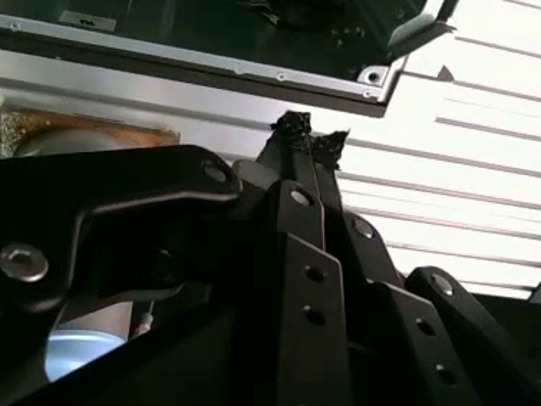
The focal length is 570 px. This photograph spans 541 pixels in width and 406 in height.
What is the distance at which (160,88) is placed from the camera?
0.304 metres

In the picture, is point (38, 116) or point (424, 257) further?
point (424, 257)

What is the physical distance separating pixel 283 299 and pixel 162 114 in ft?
1.469

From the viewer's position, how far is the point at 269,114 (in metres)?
0.323

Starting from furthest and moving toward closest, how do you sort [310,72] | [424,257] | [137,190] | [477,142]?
[424,257], [477,142], [310,72], [137,190]

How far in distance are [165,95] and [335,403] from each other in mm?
263

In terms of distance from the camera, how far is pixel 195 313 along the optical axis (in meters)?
0.086

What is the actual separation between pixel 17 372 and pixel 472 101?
52.4cm

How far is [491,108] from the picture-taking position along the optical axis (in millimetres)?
539

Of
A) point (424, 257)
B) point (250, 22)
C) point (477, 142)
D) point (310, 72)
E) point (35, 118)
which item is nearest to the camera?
point (310, 72)

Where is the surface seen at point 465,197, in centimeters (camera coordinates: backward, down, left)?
(-60.4, -0.6, -20.4)

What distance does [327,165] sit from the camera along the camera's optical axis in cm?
15.1

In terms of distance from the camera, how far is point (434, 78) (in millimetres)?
317

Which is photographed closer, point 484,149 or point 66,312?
point 66,312

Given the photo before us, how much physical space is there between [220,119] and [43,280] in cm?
45.6

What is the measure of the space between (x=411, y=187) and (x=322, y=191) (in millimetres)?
472

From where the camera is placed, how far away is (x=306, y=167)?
0.465 ft

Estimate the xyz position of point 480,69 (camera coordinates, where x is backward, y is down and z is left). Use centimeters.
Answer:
(-51.1, -11.9, -18.7)

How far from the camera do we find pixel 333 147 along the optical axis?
0.512ft

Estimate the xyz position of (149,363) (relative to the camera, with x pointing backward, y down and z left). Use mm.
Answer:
(-72, 20, 15)

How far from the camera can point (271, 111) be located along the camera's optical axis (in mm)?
320

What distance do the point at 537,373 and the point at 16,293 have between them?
0.289 feet

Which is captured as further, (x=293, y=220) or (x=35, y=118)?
(x=35, y=118)
